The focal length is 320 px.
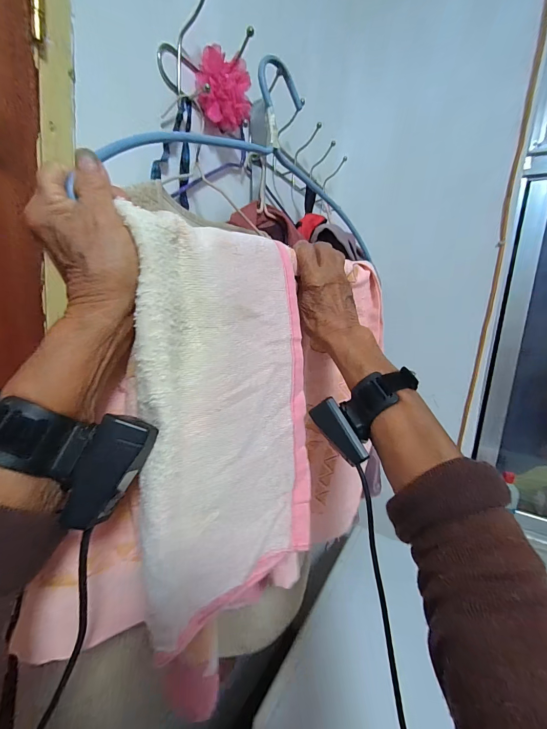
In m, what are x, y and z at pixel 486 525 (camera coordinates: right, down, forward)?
(0.142, 0.108, 0.215)

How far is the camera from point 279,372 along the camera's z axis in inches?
12.73

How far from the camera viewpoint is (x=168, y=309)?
0.22 m

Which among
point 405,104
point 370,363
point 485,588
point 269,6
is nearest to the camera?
point 485,588

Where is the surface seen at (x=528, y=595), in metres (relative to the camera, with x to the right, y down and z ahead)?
(0.148, 0.134, 0.187)

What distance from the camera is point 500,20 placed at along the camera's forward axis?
73.0cm

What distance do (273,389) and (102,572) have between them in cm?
21.6

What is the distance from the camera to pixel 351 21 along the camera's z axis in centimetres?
92.4

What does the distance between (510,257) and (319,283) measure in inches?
32.06

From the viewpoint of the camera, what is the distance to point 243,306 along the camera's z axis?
0.28 m

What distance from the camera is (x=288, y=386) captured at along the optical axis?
330 millimetres

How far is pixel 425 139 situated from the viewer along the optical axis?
0.92m

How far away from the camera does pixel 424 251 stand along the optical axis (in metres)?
0.98

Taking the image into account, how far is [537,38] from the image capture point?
684mm

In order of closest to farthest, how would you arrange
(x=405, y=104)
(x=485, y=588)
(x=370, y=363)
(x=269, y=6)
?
1. (x=485, y=588)
2. (x=370, y=363)
3. (x=269, y=6)
4. (x=405, y=104)

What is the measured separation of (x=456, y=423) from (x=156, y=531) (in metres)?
0.86

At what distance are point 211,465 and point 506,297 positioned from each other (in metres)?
0.96

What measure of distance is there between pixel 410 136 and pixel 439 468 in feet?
3.52

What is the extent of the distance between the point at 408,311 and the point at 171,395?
97.8 cm

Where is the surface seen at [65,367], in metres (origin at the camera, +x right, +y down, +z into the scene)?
(-0.126, 0.002, 0.196)

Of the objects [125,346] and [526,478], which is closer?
[125,346]

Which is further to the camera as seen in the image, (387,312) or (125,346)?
(387,312)

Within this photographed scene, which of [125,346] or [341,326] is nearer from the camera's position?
[125,346]
